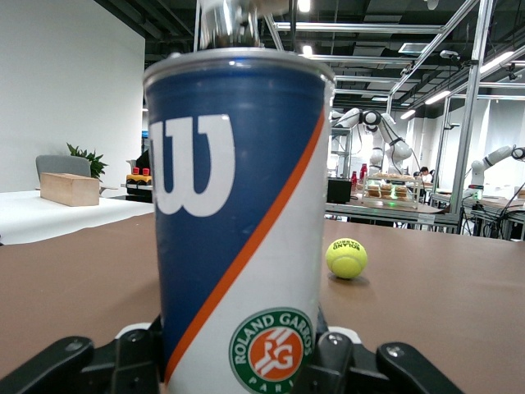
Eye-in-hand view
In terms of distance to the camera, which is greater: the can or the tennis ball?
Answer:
The tennis ball
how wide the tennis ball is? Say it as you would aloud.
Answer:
Six centimetres
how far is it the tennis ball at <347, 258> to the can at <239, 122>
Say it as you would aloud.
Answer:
Forty-six centimetres
